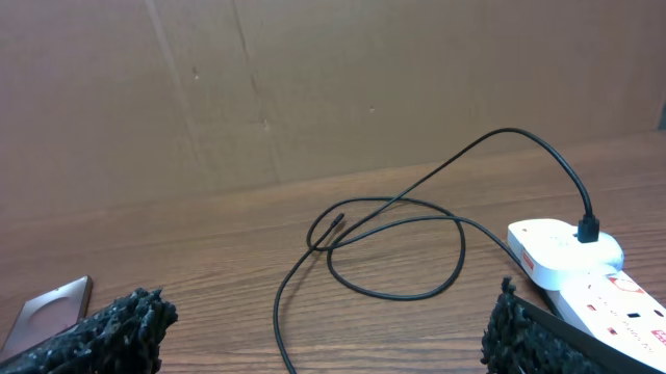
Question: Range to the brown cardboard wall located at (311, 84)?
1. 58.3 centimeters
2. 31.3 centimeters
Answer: 1

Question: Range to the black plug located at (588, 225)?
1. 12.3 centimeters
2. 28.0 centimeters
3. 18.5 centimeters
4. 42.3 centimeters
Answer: 2

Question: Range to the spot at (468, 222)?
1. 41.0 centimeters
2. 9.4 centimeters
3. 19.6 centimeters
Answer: 1

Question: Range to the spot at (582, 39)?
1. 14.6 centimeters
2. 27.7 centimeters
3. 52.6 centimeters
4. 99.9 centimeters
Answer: 3

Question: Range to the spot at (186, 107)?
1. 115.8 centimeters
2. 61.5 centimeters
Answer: 2

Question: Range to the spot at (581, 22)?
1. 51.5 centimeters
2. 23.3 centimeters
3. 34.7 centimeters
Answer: 1

